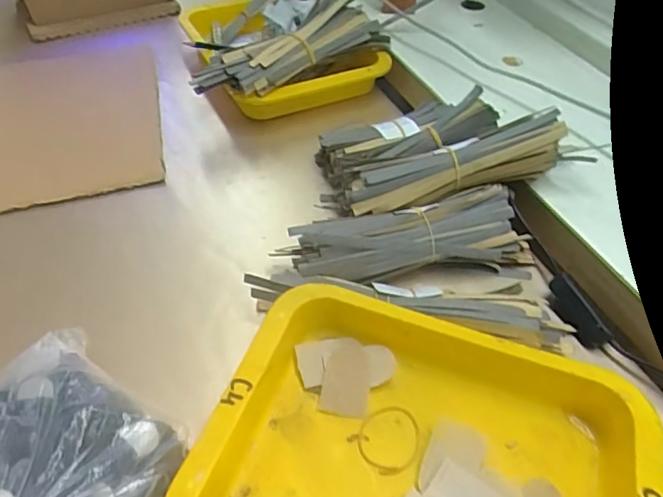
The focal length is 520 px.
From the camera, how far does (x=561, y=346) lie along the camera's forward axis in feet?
1.20

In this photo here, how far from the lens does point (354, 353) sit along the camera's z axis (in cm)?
37.5

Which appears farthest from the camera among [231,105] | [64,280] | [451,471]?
[231,105]

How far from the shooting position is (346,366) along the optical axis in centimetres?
37.0

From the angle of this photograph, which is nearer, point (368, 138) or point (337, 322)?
point (337, 322)

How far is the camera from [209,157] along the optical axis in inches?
21.32

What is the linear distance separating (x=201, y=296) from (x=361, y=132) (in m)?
0.22

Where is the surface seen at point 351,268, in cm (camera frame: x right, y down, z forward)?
(1.6, 1.6, 40.2)

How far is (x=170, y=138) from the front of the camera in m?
0.57

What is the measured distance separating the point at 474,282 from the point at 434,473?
17.3cm

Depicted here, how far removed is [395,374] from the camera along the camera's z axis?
36.6cm

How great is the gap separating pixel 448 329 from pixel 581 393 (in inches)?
3.74

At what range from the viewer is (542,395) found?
0.35 meters

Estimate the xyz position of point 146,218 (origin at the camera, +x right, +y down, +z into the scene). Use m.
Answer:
(-0.175, -0.029, 0.488)

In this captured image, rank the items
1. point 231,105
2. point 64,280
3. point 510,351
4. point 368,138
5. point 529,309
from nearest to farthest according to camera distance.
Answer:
point 510,351 → point 529,309 → point 64,280 → point 368,138 → point 231,105

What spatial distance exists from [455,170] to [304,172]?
0.16 metres

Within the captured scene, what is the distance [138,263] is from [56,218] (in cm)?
9.5

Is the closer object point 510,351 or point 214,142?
point 510,351

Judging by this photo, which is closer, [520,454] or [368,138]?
[520,454]

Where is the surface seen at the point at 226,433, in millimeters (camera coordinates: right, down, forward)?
(-63, 111, 308)

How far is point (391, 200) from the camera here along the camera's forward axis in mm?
437

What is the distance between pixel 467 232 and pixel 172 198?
0.913ft

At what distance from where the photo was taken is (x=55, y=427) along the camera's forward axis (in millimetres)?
295
